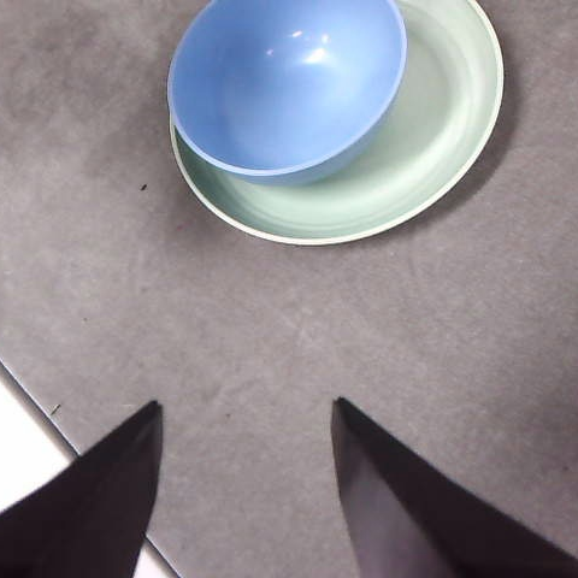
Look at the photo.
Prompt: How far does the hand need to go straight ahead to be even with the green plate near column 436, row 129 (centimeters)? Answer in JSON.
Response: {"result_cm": 22.6}

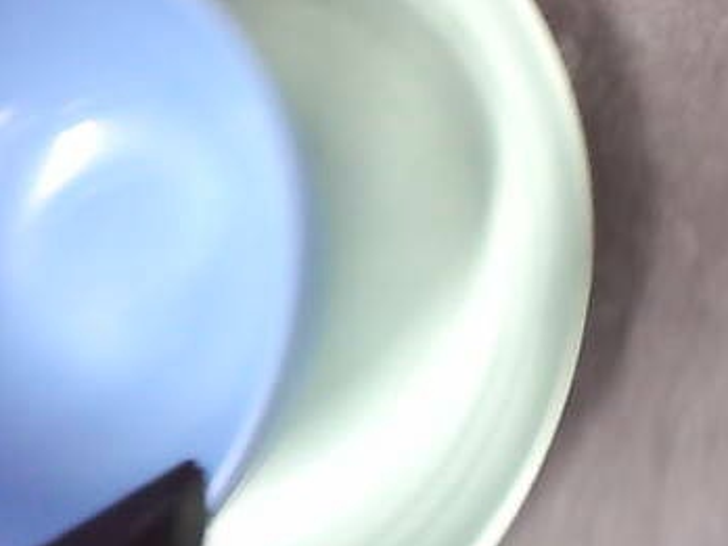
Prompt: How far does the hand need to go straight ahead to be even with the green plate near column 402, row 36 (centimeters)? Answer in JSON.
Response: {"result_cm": 12.1}

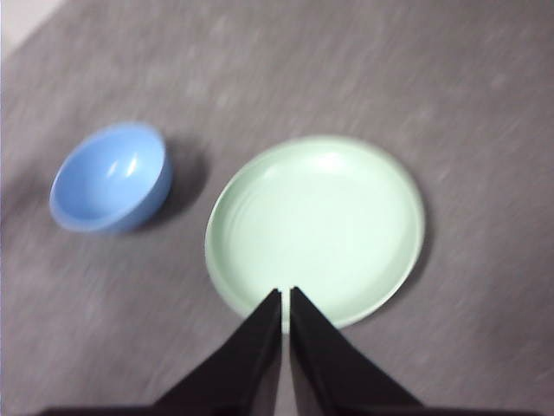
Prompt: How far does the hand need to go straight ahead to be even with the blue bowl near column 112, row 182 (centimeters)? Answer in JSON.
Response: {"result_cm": 34.2}

